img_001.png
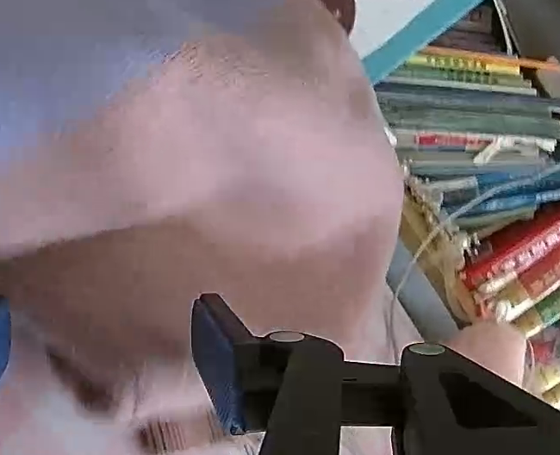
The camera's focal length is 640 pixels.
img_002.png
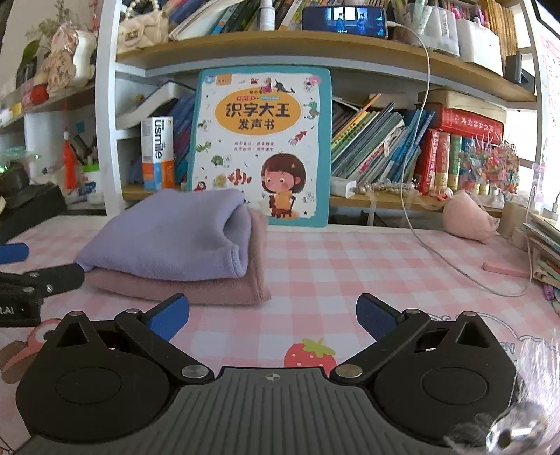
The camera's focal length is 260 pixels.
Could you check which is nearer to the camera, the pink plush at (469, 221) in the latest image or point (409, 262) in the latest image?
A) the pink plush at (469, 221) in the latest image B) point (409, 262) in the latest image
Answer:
B
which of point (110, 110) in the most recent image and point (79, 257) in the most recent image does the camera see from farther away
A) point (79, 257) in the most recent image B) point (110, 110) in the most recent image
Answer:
B
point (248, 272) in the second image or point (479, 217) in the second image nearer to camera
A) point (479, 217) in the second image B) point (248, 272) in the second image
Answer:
B
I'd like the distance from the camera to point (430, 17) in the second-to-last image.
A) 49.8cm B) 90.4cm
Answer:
A
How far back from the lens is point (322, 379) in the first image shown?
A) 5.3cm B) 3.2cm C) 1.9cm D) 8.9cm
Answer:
D
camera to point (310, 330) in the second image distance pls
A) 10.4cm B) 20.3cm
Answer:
B
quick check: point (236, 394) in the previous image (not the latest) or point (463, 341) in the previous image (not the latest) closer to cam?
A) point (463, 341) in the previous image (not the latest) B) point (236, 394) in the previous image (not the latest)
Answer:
B
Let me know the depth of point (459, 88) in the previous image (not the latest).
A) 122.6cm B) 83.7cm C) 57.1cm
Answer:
C
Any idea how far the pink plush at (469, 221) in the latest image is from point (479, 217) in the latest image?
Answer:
2.2cm
